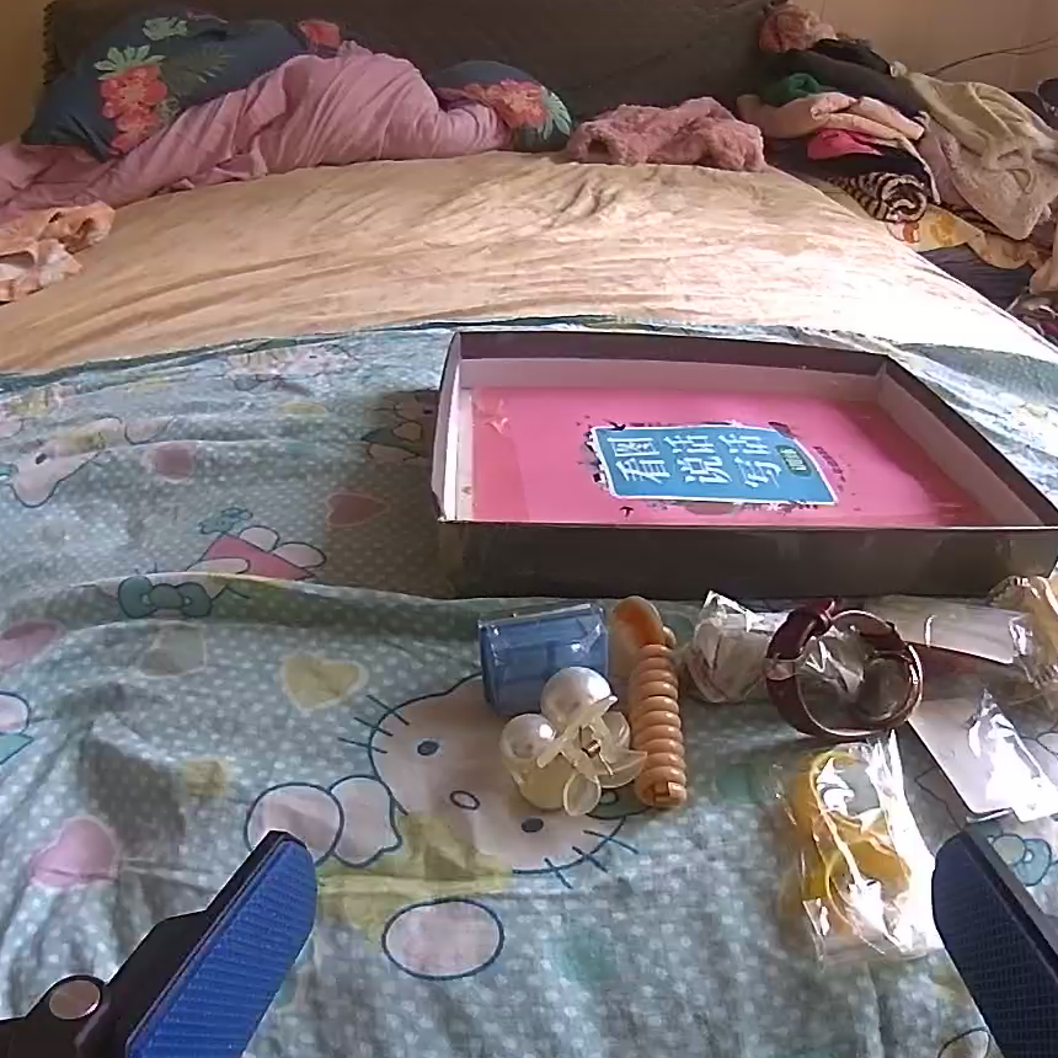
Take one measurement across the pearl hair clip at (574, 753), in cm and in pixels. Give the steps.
True size ≈ 3.5 cm
Edge pixels: (540, 707), (605, 794)
Size in the image = √((605 - 540)² + (794 - 707)²) = 109 px
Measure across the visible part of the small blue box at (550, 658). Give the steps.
True size ≈ 4.3 cm
Edge pixels: (481, 670), (608, 648)
Size in the image = √((608 - 481)² + (670 - 648)²) = 129 px
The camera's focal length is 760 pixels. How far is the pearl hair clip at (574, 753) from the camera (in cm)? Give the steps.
Depth = focal length · true size / size in the image = 760 · 3.5 / 109 = 24.4 cm
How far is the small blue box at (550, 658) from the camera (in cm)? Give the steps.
Depth = focal length · true size / size in the image = 760 · 4.3 / 129 = 25.3 cm
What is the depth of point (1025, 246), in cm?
150.5
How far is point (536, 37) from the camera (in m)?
1.53
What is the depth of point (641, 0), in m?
1.51
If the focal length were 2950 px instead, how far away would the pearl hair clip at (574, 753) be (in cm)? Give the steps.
Depth = focal length · true size / size in the image = 2950 · 3.5 / 109 = 94.7 cm
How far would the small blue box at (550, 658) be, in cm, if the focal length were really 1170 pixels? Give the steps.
Depth = focal length · true size / size in the image = 1170 · 4.3 / 129 = 39.0 cm
